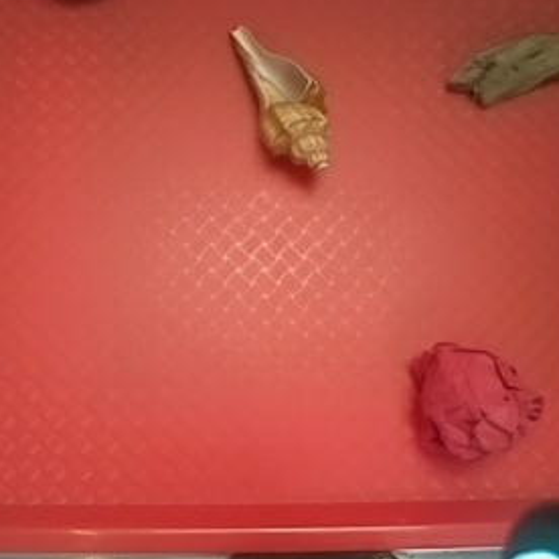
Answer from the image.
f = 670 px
Going to the crumpled red paper ball after the tan spiral seashell, would the gripper head right or left?
Answer:
right
Plotting raw top-origin pixel (x, y) centers on a standard y-up chart, which point sits nearer the chart's bottom, the crumpled red paper ball or the tan spiral seashell?
Answer:
the tan spiral seashell
If the arm must grab whichever item is horizontally nearer the left edge of the image, which does it take, the wood chip @ (515, 67) or the tan spiral seashell?
Answer:
the tan spiral seashell
For a loop over y counting up from 0 in top-left-origin pixel coordinates, which is reached first, the wood chip @ (515, 67) or the crumpled red paper ball?
Answer:
the wood chip
With x increasing rightward, is the step dx from the image centre to the crumpled red paper ball positive?
Answer:
yes
